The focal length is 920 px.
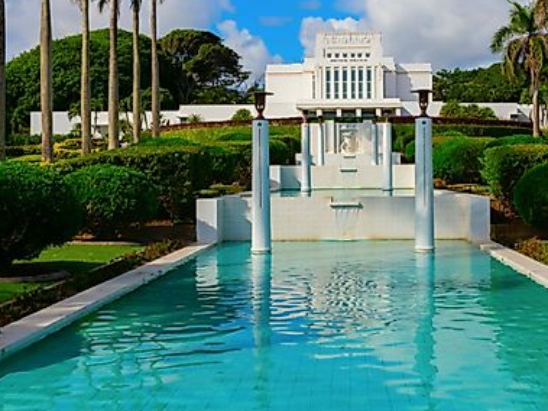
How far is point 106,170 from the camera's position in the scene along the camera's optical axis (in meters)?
19.9

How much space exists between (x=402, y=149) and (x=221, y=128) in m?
14.1

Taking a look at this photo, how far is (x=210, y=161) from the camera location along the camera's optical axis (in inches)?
1083

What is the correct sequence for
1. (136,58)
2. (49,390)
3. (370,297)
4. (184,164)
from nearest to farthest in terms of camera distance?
(49,390) < (370,297) < (184,164) < (136,58)

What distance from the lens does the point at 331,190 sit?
36.5 m

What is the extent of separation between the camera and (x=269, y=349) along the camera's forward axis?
9548 millimetres

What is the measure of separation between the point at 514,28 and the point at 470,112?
1605 centimetres

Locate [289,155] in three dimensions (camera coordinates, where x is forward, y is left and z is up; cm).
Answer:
(4537, -80, 245)

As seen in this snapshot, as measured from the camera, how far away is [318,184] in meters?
38.1

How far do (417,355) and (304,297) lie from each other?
4204mm

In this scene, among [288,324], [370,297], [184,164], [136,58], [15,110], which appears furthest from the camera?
[15,110]

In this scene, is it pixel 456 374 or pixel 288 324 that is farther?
pixel 288 324

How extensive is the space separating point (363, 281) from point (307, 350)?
5507 mm

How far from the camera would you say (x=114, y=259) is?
17.5 m

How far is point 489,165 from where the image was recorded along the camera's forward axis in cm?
2572

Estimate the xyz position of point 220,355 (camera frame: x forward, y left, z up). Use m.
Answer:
(9.32, 0.52, -1.48)

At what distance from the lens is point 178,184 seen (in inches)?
947

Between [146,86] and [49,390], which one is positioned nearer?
[49,390]

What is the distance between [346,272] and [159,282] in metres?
3.23

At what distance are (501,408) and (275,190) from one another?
95.7ft

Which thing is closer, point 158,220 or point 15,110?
point 158,220

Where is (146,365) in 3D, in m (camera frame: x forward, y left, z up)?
(8.95, 1.19, -1.51)

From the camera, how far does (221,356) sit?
30.4 ft
